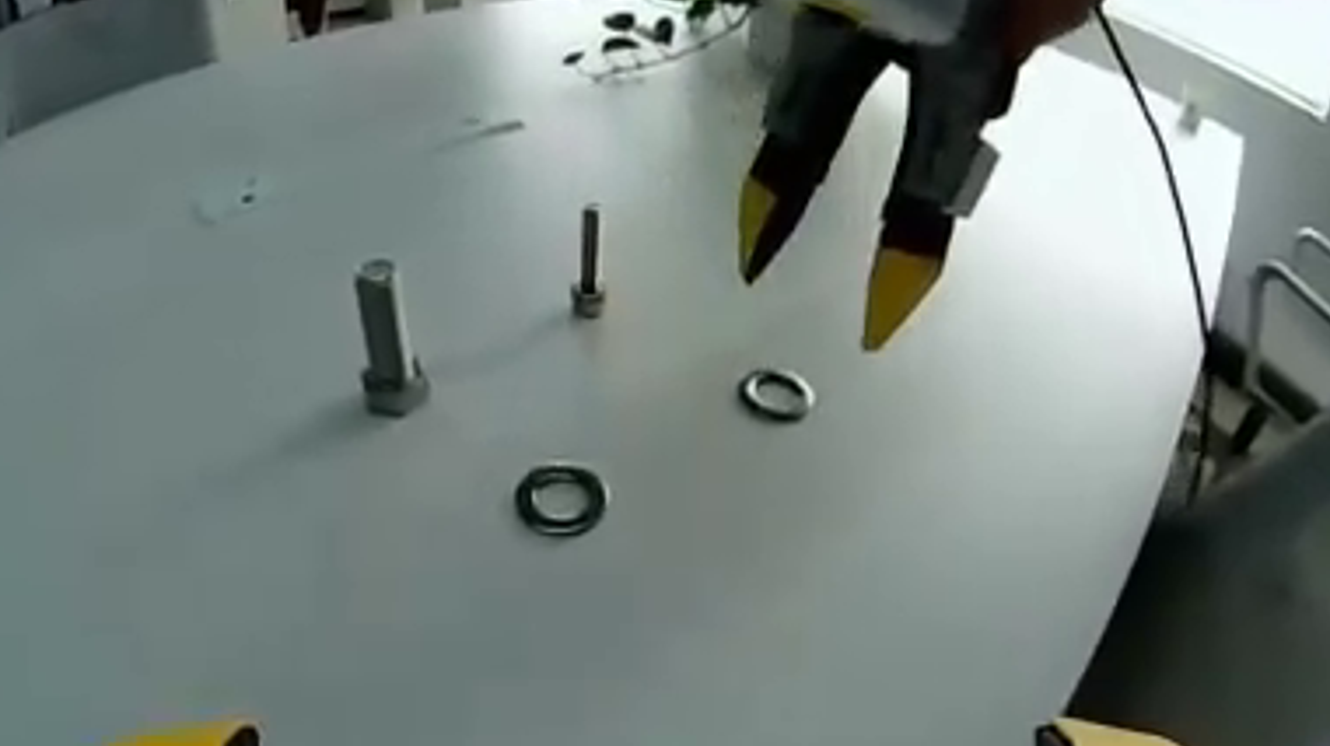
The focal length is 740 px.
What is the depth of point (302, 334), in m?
0.368
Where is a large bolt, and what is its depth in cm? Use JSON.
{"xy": [393, 380], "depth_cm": 31.9}
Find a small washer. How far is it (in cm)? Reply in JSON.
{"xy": [540, 478], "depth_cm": 29.7}
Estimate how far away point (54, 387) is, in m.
0.324
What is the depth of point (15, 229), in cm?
48.0
